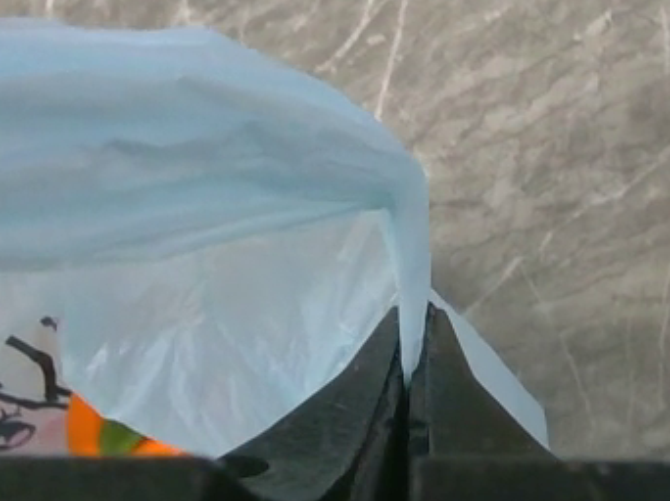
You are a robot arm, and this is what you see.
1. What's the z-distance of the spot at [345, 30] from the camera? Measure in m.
The depth is 0.367 m.
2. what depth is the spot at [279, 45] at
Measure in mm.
Its depth is about 390 mm.
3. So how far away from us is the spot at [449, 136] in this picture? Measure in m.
Around 0.316 m.
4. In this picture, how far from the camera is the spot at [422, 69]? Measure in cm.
That's 33.5 cm.
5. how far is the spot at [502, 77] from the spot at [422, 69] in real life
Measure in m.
It comes to 0.040 m.
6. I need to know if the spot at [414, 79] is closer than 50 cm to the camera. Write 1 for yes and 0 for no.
1
